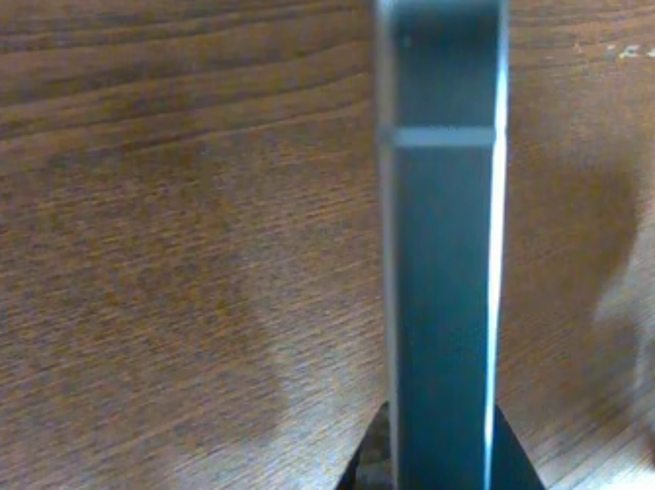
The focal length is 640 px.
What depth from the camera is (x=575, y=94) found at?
212 millimetres

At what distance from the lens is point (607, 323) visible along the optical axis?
0.800ft

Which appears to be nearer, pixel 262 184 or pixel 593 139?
pixel 262 184

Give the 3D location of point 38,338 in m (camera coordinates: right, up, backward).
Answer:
(-0.055, -0.018, -0.136)

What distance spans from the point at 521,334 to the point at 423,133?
17.9 centimetres

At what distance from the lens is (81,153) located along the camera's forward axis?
0.13 meters

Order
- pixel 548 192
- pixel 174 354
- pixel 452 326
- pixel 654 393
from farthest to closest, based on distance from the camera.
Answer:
pixel 654 393
pixel 548 192
pixel 174 354
pixel 452 326

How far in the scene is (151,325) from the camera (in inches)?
5.80

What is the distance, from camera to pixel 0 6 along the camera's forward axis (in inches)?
4.86

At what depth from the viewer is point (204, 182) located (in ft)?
0.48

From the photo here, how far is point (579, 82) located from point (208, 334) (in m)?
0.15

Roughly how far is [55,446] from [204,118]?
7.4 cm

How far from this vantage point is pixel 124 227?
0.462ft

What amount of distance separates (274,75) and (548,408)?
15.9 cm

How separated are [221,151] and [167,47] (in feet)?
0.08

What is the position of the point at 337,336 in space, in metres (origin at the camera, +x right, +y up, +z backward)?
(0.003, -0.024, -0.174)

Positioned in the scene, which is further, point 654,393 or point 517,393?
point 654,393

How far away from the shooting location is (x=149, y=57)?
0.451ft

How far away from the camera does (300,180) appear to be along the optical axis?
16.0 cm

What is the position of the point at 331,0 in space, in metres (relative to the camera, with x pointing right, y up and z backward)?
(0.001, 0.060, -0.156)

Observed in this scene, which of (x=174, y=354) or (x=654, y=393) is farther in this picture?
(x=654, y=393)

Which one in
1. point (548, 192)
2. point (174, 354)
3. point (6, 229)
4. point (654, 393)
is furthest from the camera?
point (654, 393)

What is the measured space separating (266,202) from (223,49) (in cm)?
3.6
